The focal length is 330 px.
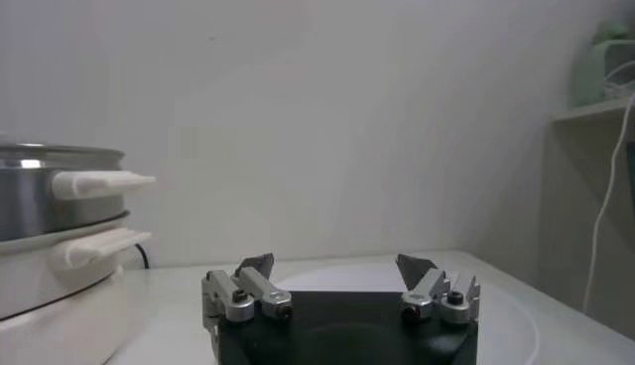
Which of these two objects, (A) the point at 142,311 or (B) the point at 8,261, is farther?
(A) the point at 142,311

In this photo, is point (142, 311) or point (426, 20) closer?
point (142, 311)

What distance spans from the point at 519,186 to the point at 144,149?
0.821 m

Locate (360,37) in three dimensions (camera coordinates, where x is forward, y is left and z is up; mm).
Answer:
(679, -83, 307)

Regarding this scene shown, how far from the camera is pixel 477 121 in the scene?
0.717 meters

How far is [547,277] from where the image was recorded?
76.1 cm

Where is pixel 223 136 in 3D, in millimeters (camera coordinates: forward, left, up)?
(668, 201, 98)

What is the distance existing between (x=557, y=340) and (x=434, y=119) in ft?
1.564

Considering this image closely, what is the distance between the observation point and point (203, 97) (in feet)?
2.165

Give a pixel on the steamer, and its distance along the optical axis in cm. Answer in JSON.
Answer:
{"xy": [50, 198], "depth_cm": 25.9}

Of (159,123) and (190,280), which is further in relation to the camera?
(159,123)

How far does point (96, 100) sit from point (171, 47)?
0.184 metres

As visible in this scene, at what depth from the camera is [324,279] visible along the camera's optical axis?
0.548 metres

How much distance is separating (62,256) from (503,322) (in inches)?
17.29

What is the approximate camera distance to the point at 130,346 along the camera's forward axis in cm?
37.0

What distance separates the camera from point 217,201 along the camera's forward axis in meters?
0.677

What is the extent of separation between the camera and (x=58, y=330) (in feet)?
0.874

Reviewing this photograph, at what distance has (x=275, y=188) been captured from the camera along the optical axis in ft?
2.250
